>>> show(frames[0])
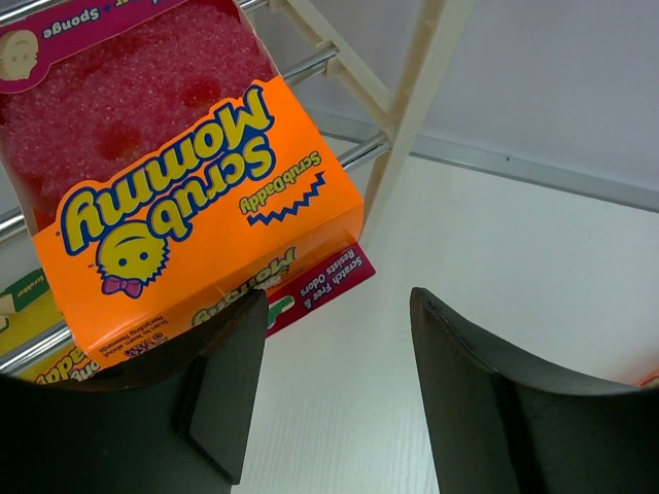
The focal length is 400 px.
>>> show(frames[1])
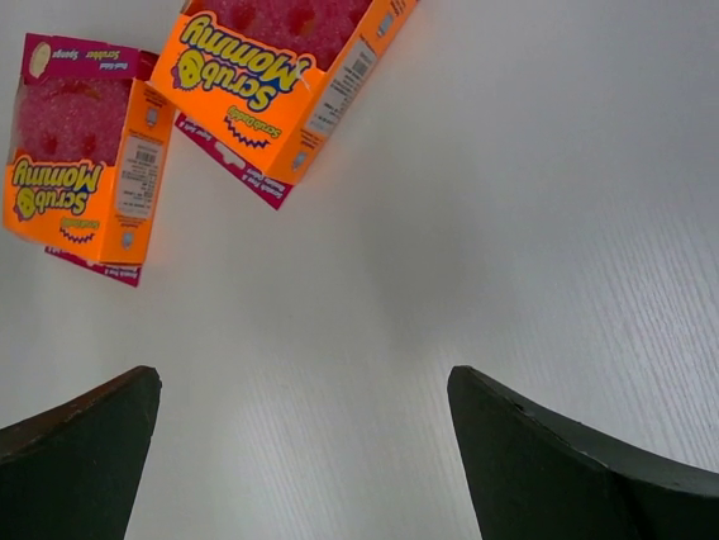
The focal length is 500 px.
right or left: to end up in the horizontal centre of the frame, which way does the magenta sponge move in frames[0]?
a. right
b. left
a
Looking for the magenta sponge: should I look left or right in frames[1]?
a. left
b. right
a
